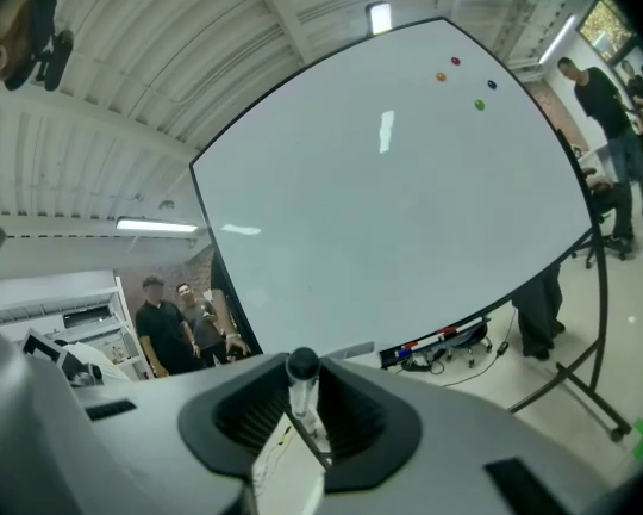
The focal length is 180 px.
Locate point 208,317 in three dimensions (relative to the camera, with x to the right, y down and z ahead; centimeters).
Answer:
(-152.9, 82.6, 211.1)

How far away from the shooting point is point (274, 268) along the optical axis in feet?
1.67

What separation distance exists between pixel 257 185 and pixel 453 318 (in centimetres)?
65.0

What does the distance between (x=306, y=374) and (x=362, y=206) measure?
0.41 meters

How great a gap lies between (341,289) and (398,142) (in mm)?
401

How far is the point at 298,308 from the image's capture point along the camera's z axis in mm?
493

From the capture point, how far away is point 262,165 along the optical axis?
0.50 meters

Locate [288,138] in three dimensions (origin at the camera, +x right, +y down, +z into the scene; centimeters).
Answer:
(-9.1, -35.4, 47.5)

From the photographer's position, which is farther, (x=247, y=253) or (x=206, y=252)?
(x=206, y=252)

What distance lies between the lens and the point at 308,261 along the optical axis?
47.7 cm

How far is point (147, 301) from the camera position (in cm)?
133.1

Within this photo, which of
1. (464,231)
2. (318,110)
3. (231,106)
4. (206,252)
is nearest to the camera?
(464,231)

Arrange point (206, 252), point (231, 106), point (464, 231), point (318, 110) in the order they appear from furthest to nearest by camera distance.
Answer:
1. point (206, 252)
2. point (231, 106)
3. point (318, 110)
4. point (464, 231)

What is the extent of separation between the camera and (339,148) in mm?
439

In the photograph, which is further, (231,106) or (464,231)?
(231,106)

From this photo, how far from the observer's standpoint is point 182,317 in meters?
1.67

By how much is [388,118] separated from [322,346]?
2.119ft

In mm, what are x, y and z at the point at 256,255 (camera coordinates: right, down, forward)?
(-196, -6, 522)

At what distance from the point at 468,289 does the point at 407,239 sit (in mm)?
196

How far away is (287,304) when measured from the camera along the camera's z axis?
0.50 meters

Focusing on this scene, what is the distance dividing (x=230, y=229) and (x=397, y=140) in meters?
0.55

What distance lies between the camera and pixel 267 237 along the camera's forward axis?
50.9 centimetres

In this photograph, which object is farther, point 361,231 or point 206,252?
point 206,252
